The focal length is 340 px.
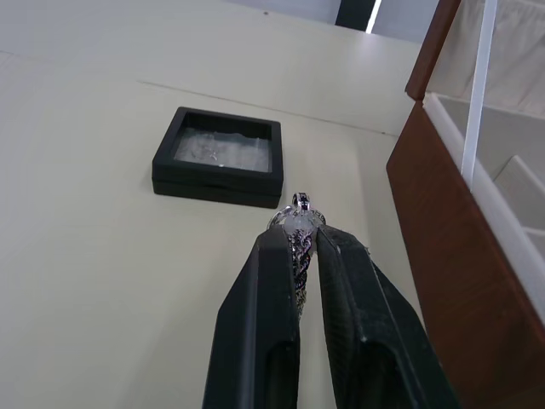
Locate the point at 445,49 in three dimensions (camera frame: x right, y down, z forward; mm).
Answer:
(112, -98, 214)

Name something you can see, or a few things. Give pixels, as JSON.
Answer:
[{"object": "chain", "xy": [298, 223]}]

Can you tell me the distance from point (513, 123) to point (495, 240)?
0.440ft

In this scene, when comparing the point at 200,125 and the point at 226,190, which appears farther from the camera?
the point at 200,125

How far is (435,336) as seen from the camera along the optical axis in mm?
132

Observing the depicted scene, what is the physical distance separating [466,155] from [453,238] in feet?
0.125

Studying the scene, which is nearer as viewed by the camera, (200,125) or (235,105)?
(200,125)

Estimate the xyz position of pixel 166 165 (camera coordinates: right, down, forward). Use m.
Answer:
(-0.053, -0.018, 0.168)

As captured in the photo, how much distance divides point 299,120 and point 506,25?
0.480 feet

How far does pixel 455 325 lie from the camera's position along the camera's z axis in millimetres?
122

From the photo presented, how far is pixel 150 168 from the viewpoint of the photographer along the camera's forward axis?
0.633 ft

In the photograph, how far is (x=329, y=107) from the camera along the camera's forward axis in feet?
1.002

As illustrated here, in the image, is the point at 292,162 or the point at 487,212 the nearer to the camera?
the point at 487,212

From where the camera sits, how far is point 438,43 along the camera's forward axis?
0.198 metres

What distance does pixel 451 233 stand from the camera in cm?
13.8

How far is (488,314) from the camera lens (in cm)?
10.7

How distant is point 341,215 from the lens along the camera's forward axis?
190 mm

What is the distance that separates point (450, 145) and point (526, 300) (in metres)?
0.086
